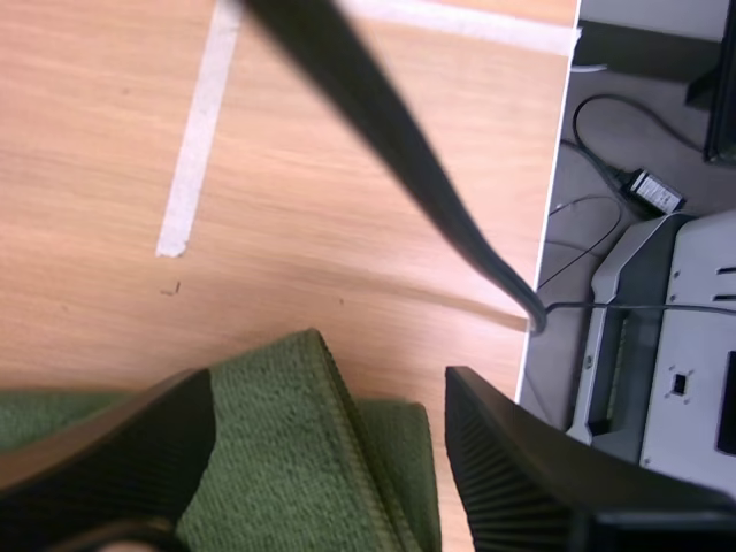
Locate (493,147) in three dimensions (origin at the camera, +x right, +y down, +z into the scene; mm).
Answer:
(49, -52, 184)

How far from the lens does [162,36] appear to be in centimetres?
18.6

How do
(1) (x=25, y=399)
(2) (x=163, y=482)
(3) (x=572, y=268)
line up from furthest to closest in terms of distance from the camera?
1. (3) (x=572, y=268)
2. (1) (x=25, y=399)
3. (2) (x=163, y=482)

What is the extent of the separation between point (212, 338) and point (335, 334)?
49 millimetres

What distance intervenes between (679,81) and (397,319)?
46.15 inches

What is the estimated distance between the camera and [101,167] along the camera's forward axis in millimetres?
182

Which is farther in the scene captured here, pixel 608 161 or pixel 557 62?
pixel 608 161

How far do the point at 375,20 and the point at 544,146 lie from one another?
0.088 metres

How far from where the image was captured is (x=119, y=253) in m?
0.179

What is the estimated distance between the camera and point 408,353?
0.585 ft

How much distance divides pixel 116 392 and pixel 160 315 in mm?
34

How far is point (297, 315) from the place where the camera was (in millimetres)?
178

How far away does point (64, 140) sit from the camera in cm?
18.2

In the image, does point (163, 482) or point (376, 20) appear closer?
point (163, 482)

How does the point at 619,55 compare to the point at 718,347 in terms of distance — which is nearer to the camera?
the point at 718,347

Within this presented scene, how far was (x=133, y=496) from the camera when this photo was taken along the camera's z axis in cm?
8.4

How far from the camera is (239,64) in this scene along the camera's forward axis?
0.605 ft

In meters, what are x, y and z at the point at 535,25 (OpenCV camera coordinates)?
(0.068, -0.104, 0.187)

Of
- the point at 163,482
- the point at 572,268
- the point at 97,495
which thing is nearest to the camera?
the point at 97,495

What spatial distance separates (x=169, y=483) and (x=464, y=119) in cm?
16.3

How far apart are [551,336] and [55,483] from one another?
100.1 centimetres

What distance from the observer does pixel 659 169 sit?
982mm

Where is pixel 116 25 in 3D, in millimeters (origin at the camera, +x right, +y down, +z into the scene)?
(-109, -104, 186)
